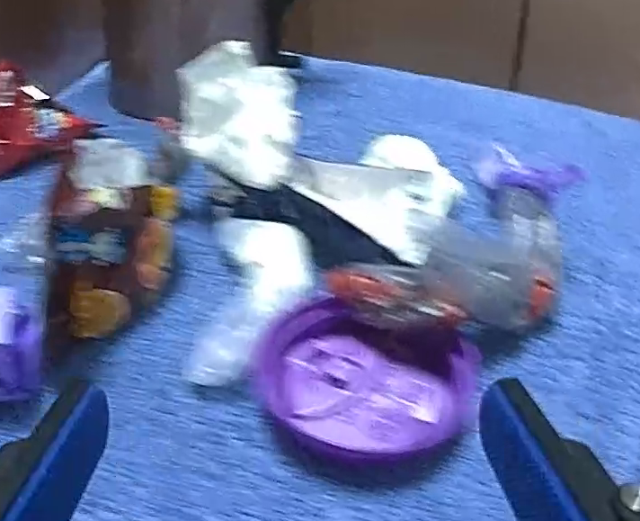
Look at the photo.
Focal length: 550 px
the depth at the surface at (356, 485)? Say it as you would aloud. nineteen centimetres
Say the depth of the surface at (545, 512). Say it as you would aloud. eight centimetres
Please tell me whether the surface at (423, 175) or the surface at (397, 83) is farther from the camera. the surface at (397, 83)
What's the camera's distance to the surface at (237, 126)? Say it as you would aloud. twenty-six centimetres
the surface at (9, 161) or the surface at (370, 459) nearer to camera the surface at (370, 459)
Can you measure the surface at (545, 512) to the surface at (237, 126)? Say it as you would aloud. twenty-two centimetres
What is the Euclidean distance between the surface at (370, 459) and the surface at (397, 83)? Say it as you would aloud. thirty-seven centimetres
